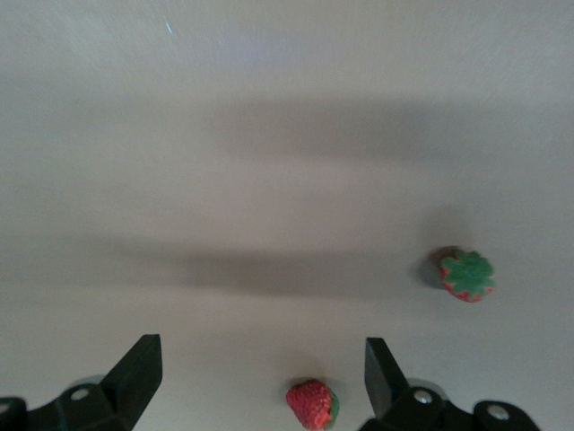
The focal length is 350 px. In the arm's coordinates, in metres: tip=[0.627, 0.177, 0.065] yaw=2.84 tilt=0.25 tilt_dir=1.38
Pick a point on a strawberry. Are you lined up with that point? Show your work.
Strawberry: pixel (314, 403)
Where the gripper would land: (268, 269)
Offset right in the image: about 0.031 m
Offset up in the image: about -0.102 m
Image right, in the arm's axes = (cos(yaw), sin(yaw)) = (cos(2.84), sin(2.84)) = (-0.955, 0.297)
Image up, in the arm's axes = (-sin(yaw), cos(yaw)) = (-0.297, -0.955)
Move = offset right * image right + offset up * image up = 0.031 * (-0.955, 0.297) + (-0.102) * (-0.297, -0.955) = (0.001, 0.107) m
Goal = tip + move = (0.627, 0.177) + (0.001, 0.107) = (0.628, 0.284) m
Length of the move = sqrt(0.001^2 + 0.107^2) = 0.107 m
Lined up (within 0.02 m)? 0.107 >= 0.02, so no
